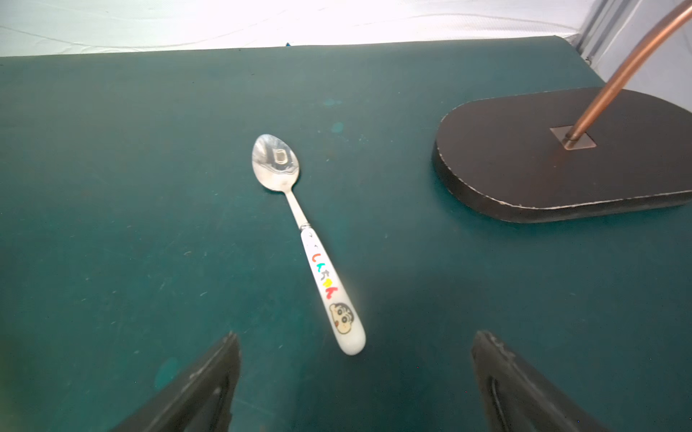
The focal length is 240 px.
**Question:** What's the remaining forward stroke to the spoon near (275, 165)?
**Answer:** 15.8 cm

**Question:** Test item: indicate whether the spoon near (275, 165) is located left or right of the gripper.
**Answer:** Left

